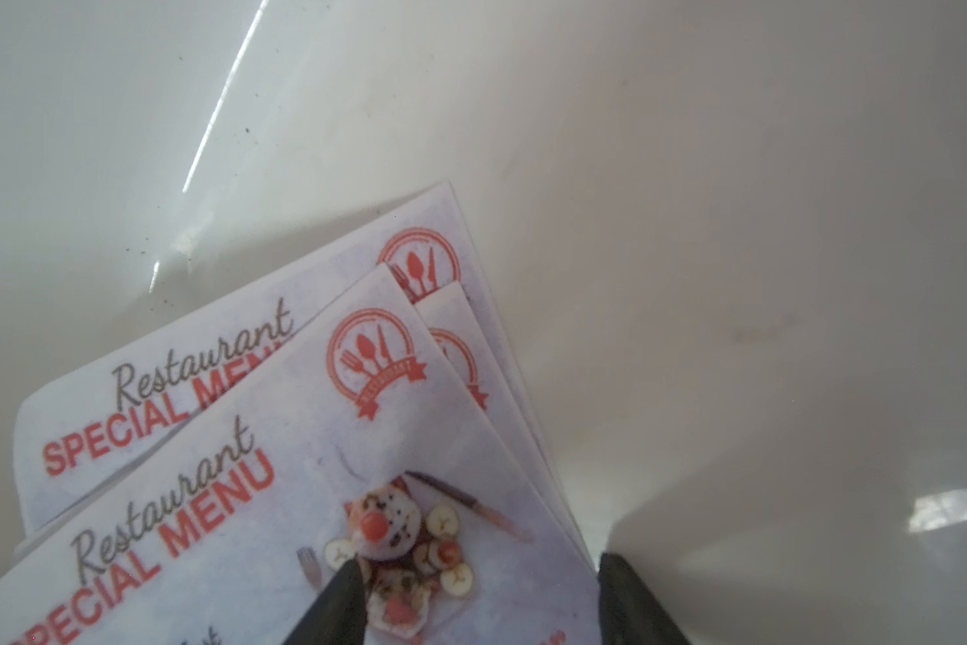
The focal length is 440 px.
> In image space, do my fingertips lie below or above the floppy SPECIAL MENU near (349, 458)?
below
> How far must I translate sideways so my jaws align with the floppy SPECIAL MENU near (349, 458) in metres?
left by 0.032 meters
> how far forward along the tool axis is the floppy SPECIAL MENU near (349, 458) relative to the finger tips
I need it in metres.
0.014 meters
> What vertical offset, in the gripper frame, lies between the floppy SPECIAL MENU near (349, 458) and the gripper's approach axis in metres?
up by 0.021 meters
